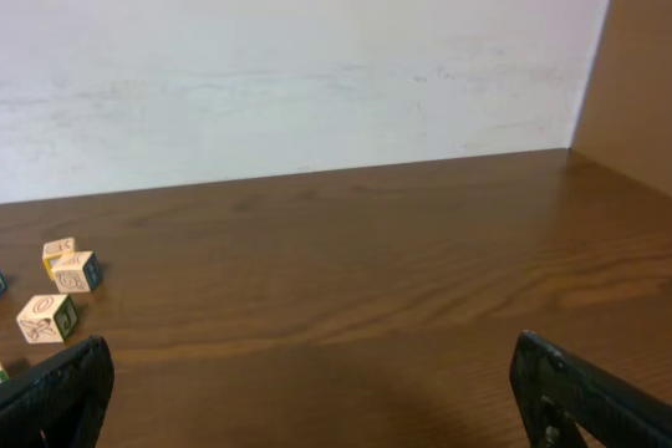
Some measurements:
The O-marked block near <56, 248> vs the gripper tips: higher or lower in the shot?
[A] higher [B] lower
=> [A] higher
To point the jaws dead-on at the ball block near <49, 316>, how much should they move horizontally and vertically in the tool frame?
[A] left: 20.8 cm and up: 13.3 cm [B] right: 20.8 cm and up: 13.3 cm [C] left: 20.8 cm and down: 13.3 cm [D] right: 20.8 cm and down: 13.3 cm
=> [C] left: 20.8 cm and down: 13.3 cm
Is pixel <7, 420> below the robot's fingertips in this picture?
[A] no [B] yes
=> [B] yes
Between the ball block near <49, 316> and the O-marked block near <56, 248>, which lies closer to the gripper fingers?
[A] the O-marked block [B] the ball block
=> [B] the ball block
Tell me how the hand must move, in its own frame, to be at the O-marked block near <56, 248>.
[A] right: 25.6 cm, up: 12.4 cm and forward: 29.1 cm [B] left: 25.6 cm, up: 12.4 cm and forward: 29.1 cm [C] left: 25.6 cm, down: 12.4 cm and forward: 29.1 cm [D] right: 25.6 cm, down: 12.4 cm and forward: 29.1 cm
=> [C] left: 25.6 cm, down: 12.4 cm and forward: 29.1 cm
